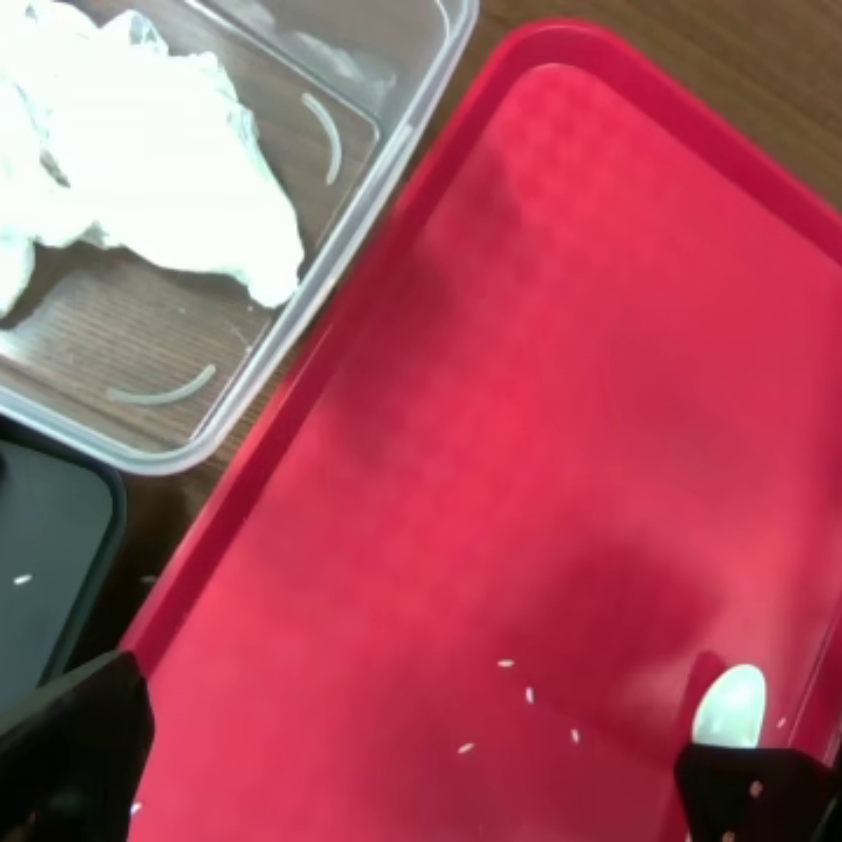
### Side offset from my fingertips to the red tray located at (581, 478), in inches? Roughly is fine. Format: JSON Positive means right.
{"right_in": 1}

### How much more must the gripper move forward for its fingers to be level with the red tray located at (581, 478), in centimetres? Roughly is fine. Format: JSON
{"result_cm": 22}

